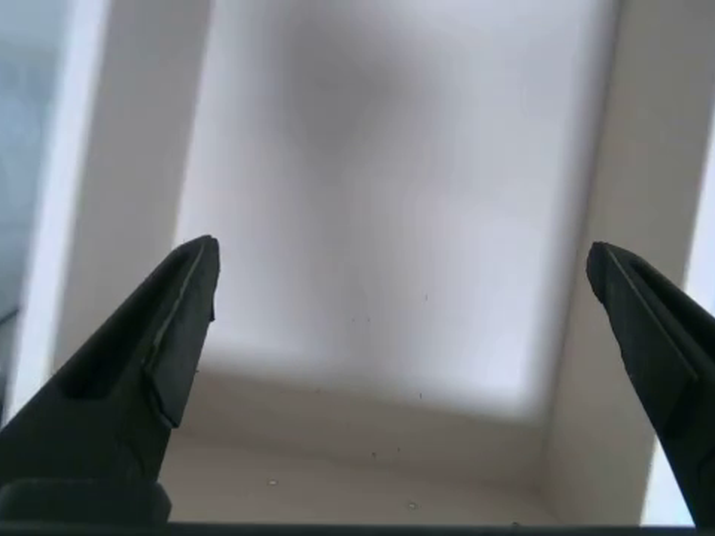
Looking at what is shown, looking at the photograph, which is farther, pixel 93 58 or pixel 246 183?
pixel 246 183

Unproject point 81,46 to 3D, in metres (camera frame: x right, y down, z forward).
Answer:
(-0.145, -0.117, 0.258)

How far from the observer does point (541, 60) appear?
363 millimetres

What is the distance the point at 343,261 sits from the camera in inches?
15.86

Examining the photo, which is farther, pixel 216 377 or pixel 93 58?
pixel 216 377

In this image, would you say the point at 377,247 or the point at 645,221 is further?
the point at 377,247

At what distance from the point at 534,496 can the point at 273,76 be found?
15.32 inches

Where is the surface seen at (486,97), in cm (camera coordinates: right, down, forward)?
(10.0, -13.2, 37.2)

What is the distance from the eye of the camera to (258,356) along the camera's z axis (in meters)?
0.399

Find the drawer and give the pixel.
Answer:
(389, 209)

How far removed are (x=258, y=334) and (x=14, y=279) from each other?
0.631 m

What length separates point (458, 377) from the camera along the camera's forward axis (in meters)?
0.401

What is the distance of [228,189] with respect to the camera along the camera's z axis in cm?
39.8

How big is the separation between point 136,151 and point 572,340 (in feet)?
1.115

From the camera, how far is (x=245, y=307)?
1.311 ft

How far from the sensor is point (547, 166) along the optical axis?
379mm

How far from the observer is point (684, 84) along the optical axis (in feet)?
0.893

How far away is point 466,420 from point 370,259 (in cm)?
15.6
